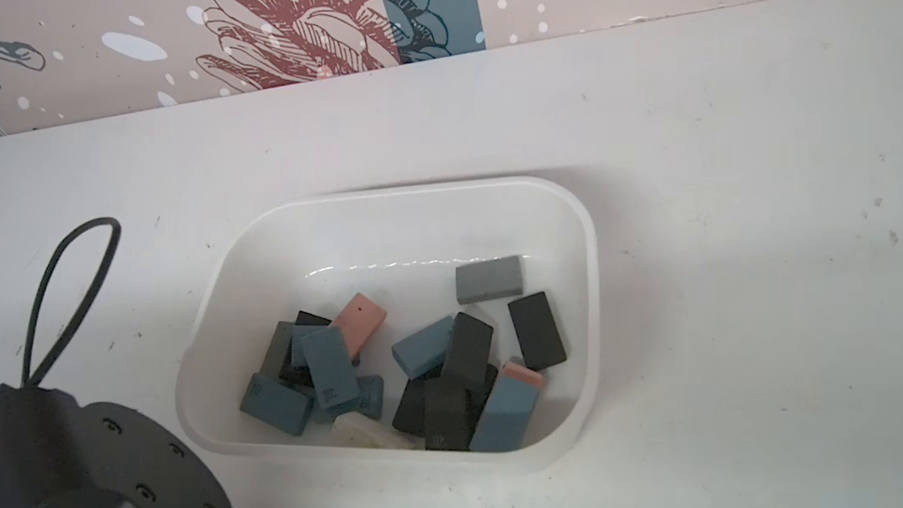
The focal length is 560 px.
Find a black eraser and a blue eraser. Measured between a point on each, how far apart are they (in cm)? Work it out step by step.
Black eraser: pixel (528, 312), depth ≈ 36.2 cm
Blue eraser: pixel (272, 403), depth ≈ 36.8 cm
Gap across the image ≈ 17.6 cm
Depth gap = 36.8 − 36.2 = 0.6 cm
Total distance = √(gap across the image² + depth gap²) = √(17.6² + 0.6²) = 17.6 cm
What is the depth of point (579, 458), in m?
0.320
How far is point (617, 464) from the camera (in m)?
0.313
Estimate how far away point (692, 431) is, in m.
0.311
